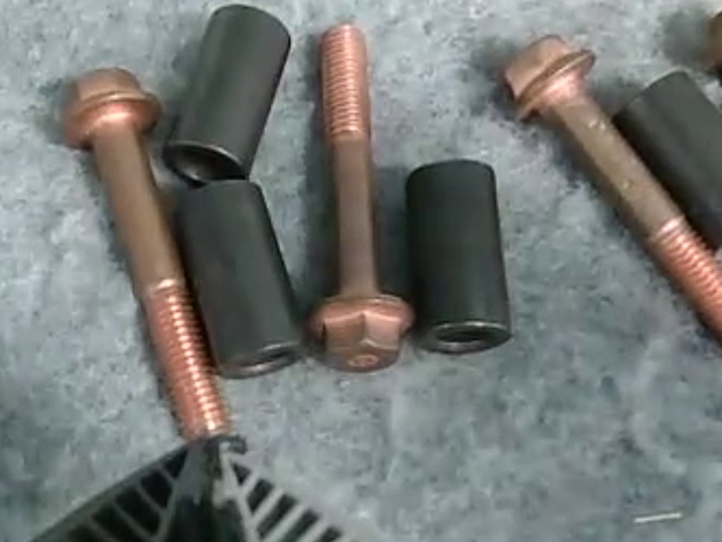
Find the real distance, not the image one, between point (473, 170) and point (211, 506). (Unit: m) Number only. 0.095
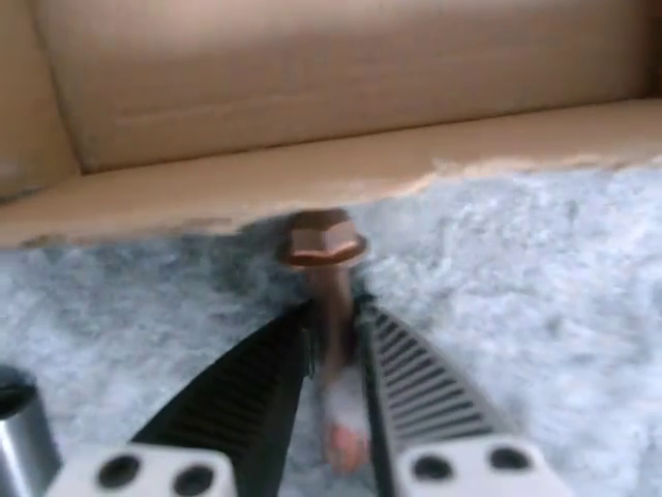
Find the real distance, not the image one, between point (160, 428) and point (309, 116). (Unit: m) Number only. 0.070
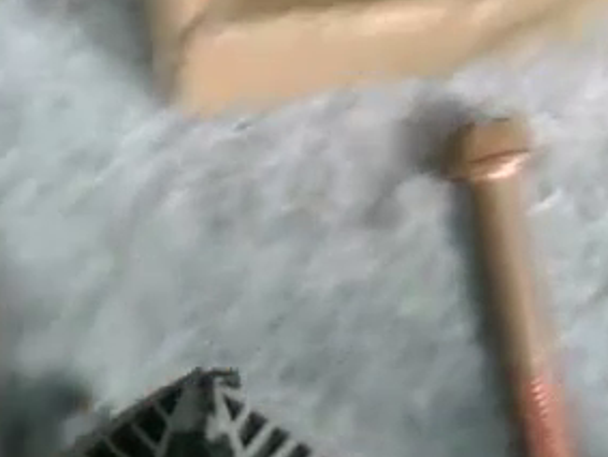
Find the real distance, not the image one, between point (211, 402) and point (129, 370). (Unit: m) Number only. 0.063
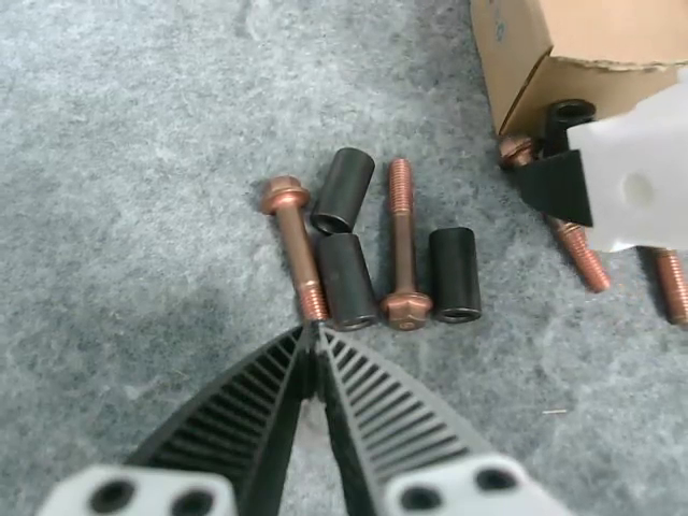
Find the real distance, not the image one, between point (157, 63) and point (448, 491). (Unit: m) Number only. 0.229
